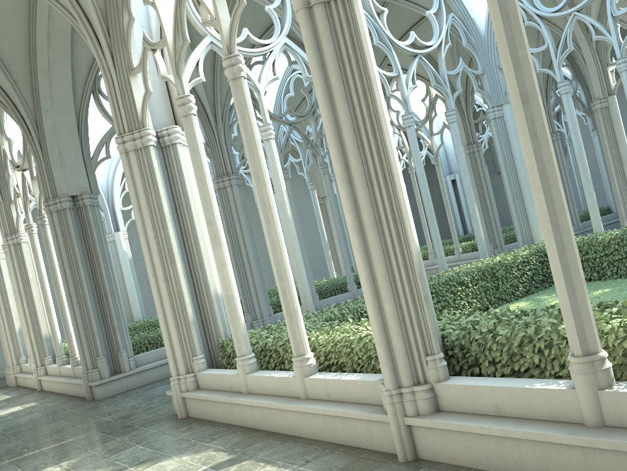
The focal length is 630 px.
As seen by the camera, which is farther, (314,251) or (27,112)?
(314,251)

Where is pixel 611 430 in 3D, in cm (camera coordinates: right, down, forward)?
(182, 119, 376)

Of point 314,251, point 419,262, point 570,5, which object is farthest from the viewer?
point 314,251

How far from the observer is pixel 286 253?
6.73m

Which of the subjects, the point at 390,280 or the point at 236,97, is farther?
the point at 236,97

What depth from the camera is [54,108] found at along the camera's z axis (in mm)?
12637

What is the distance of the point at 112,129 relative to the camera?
13.8 m

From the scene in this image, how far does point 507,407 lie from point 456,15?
11.2 m

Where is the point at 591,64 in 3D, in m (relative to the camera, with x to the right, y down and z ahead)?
(7.42, -4.56, 16.60)

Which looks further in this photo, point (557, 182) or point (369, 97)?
point (369, 97)

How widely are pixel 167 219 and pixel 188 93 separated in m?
1.91

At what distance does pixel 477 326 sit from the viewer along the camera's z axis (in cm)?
545

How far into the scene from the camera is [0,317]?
19.1 m

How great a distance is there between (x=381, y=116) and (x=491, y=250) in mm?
16052

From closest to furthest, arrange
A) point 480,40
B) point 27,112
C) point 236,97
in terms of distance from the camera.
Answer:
1. point 236,97
2. point 27,112
3. point 480,40

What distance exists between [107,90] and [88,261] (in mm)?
4957

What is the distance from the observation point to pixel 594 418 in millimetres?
3887

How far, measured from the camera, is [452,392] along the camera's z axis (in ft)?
16.0

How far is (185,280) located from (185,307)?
0.37 metres

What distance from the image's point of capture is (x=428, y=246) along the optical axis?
2279cm

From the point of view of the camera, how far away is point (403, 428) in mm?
5087

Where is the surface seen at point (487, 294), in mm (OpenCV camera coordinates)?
(3144, 1063, 11255)

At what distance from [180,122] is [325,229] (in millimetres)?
17956
